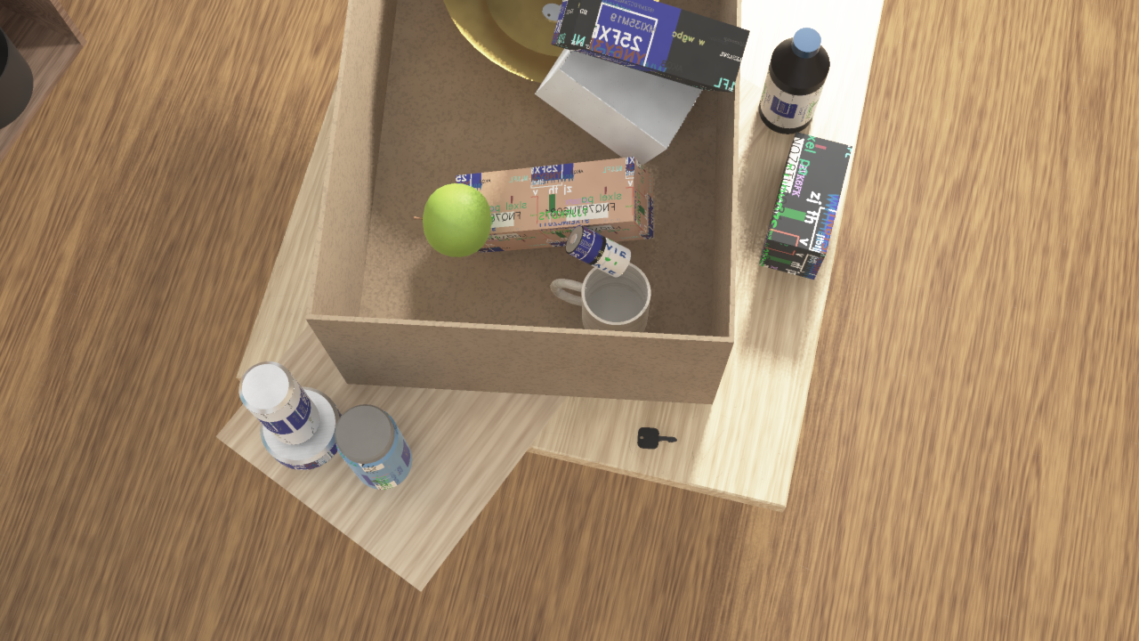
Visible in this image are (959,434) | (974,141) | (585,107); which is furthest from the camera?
(974,141)

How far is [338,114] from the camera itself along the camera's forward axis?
1283 mm

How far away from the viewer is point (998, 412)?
7.446 feet

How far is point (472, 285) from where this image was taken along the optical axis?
4.763 feet

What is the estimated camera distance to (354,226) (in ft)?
4.563

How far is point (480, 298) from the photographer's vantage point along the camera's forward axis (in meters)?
1.447

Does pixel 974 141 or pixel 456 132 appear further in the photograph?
pixel 974 141

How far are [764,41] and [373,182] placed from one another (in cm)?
49.5

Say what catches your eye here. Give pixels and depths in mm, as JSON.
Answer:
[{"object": "key", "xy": [651, 438], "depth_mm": 1392}, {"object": "can", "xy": [278, 402], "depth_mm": 1239}]

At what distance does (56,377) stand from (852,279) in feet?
4.732

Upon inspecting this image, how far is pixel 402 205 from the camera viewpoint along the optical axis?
1485 mm

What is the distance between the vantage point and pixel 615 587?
2.182 meters

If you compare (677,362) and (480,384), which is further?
(480,384)

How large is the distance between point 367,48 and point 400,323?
36.6 centimetres

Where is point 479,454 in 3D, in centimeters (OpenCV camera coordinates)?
(-9.7, 14.4, 139.3)

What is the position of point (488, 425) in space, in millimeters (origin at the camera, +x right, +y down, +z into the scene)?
(-88, 114, 1403)

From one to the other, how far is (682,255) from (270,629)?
1.115m

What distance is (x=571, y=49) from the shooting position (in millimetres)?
1301
